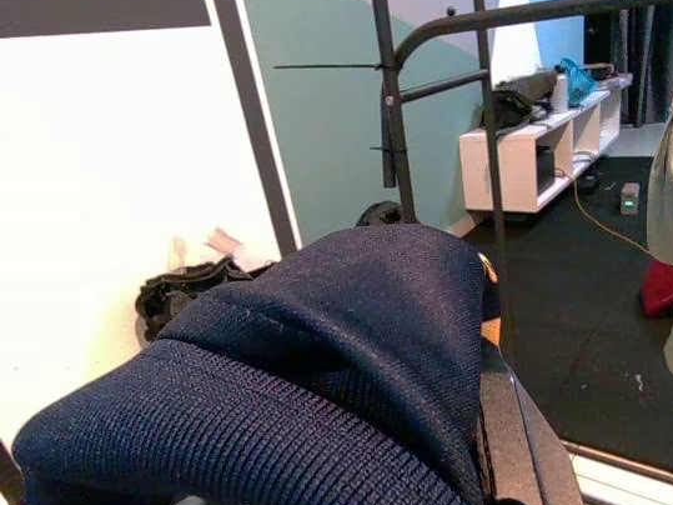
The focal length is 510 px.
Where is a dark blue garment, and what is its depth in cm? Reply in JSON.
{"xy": [306, 399], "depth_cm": 6.3}
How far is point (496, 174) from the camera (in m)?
0.881
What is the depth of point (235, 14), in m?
1.198
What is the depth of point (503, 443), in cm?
7.3
